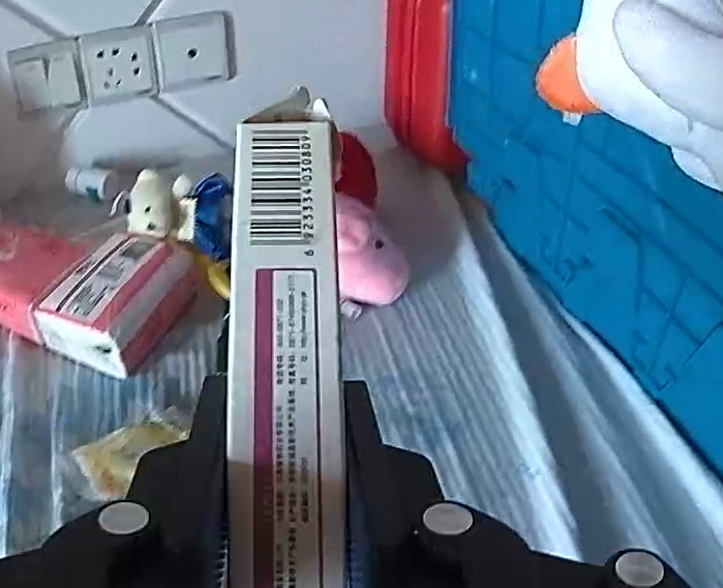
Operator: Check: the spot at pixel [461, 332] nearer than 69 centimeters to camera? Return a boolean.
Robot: true
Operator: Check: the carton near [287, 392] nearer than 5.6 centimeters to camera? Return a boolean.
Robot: false
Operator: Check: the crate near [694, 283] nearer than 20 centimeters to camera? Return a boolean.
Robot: false
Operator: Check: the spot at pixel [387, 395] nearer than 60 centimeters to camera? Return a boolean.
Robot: true
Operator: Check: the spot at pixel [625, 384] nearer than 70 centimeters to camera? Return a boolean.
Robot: true
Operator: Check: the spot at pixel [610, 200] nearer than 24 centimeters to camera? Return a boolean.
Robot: false
